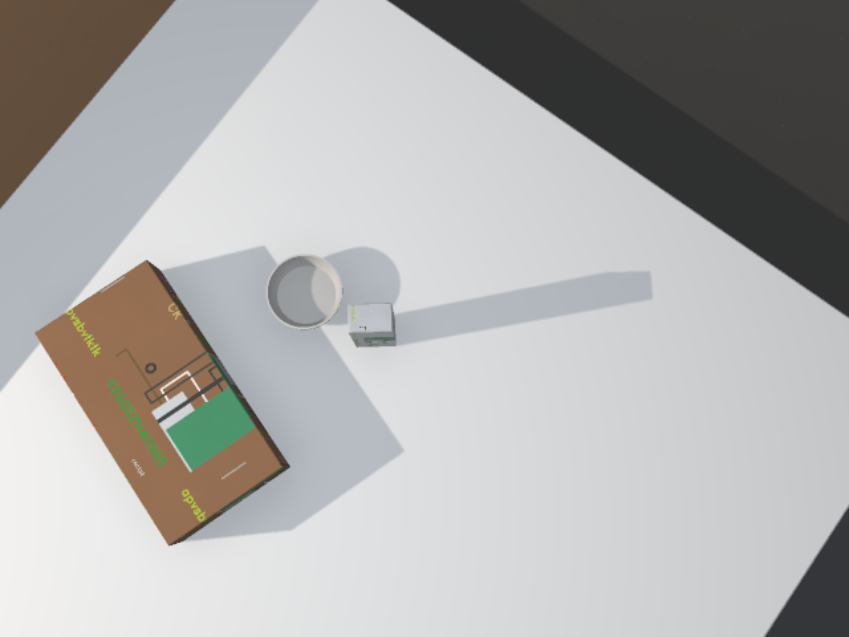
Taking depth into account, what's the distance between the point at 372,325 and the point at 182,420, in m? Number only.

0.178

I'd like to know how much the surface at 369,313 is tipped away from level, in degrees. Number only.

0

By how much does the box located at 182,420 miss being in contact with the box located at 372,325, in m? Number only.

0.104

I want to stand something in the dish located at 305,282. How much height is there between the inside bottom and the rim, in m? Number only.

0.016

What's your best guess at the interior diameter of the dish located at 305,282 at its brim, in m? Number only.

0.063

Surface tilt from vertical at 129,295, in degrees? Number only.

90

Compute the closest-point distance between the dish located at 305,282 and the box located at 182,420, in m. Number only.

0.061

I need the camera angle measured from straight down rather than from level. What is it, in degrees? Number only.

9

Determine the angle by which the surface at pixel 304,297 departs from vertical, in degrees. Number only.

90

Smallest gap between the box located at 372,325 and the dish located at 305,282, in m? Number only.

0.016

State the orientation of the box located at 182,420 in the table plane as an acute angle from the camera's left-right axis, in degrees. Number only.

55

